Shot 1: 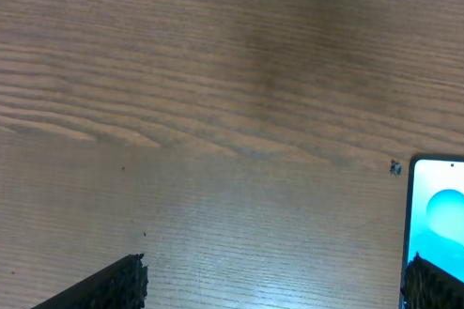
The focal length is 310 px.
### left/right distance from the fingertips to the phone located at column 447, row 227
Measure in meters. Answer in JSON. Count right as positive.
{"right_m": 0.159}

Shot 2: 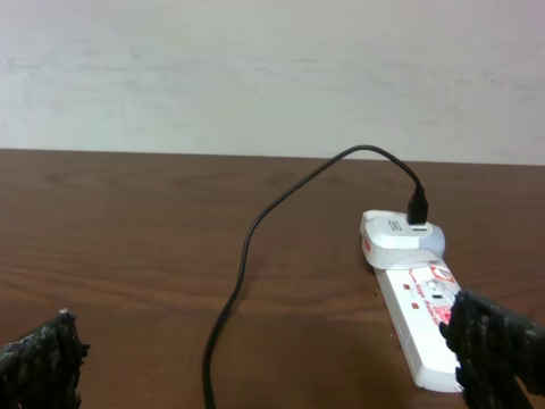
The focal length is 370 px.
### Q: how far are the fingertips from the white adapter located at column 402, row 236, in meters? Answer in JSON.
{"estimate_m": 0.267}

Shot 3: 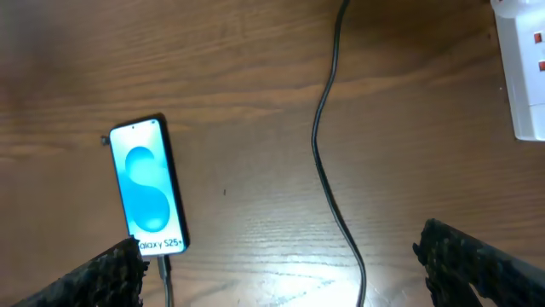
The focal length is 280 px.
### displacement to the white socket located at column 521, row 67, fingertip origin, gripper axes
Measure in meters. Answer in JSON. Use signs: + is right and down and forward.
{"right_m": 0.200, "down_m": -0.042, "forward_m": 0.157}

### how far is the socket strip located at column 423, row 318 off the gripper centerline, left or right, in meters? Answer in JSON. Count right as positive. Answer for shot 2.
{"right_m": 0.130}

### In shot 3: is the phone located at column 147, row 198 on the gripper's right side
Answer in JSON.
{"estimate": false}

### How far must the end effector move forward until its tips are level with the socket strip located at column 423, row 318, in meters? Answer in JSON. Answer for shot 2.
{"estimate_m": 0.147}

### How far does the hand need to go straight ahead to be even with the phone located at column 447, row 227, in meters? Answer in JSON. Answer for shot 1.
{"estimate_m": 0.159}

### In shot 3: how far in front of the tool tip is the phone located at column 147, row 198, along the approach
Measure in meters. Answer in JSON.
{"estimate_m": 0.195}

